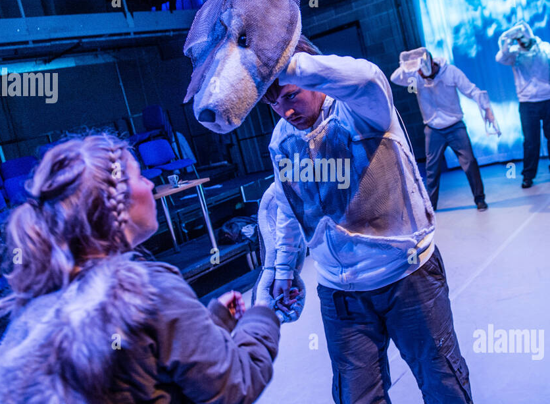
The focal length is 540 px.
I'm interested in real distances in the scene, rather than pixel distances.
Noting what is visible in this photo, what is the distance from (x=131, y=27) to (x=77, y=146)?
889cm

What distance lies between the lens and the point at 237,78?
3.76 feet

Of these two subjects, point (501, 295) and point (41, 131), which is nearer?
point (501, 295)

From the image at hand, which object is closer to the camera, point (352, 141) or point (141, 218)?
point (141, 218)

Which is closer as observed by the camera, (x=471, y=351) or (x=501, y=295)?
(x=471, y=351)

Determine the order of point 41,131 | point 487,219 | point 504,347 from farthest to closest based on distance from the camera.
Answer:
point 41,131
point 487,219
point 504,347

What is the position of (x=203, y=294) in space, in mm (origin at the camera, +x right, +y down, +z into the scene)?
(-704, 923, 5484)

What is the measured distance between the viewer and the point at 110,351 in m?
1.01

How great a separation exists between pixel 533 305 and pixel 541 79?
3723 millimetres

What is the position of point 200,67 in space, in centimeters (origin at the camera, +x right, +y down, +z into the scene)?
(-17, -31, 126)

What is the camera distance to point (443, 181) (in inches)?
317

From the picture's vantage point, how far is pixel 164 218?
22.2 ft

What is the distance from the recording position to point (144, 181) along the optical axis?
4.17 ft

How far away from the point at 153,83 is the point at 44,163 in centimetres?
1111

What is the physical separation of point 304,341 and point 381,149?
8.24 ft

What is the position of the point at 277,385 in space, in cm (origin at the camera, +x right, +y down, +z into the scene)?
(2, 113, 335)

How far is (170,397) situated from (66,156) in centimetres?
53

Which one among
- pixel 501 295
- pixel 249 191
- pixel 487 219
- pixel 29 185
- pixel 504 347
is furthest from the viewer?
pixel 249 191

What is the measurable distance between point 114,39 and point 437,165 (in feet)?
21.1

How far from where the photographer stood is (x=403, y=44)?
27.6 ft

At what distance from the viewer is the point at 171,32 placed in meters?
9.94

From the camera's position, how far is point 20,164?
805 cm

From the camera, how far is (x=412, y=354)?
1790 mm
